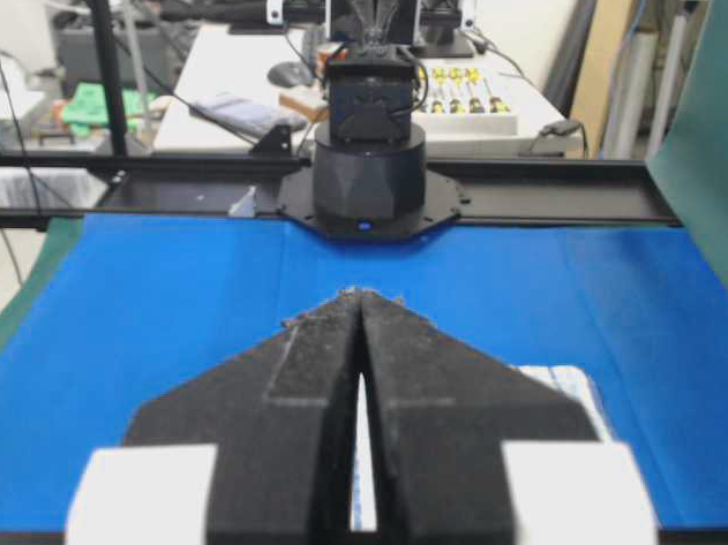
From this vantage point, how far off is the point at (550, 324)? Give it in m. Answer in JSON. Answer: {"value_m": 0.662}
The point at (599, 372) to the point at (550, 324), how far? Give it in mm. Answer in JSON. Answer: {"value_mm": 69}
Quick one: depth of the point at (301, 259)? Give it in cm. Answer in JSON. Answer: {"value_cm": 74.6}
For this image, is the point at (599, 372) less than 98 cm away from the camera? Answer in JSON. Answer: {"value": true}
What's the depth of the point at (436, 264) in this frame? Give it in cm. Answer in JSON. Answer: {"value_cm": 74.3}
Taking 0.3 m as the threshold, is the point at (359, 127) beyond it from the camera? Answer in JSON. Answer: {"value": true}
